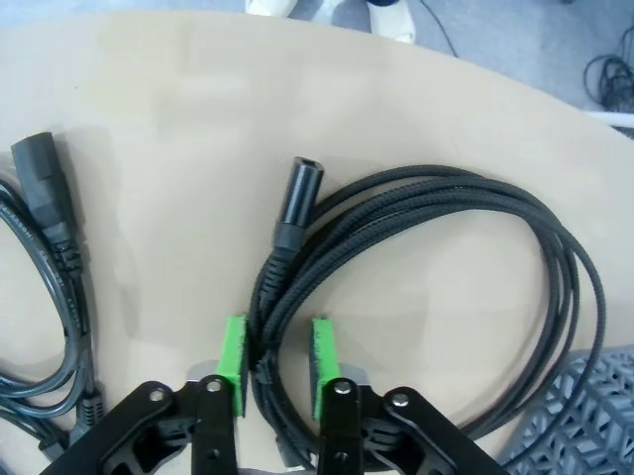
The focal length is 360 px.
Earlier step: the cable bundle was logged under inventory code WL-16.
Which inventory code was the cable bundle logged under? The cable bundle was logged under WL-16.
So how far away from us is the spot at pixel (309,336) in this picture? ~15.4 centimeters
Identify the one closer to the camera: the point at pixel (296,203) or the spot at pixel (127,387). the point at pixel (296,203)
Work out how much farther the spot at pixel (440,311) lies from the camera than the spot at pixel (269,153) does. ~2.7 centimeters
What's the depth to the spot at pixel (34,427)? ~15.4 centimeters
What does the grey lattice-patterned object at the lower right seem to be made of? Plastic
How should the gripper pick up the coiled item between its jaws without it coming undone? Grip the bundled strands together and lift gently so the loops stay coiled.
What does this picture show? A gripper with green pads is positioned around a coiled black cable on a pale tabletop, with another black cable to the left and a grey lattice-patterned object at the lower right.
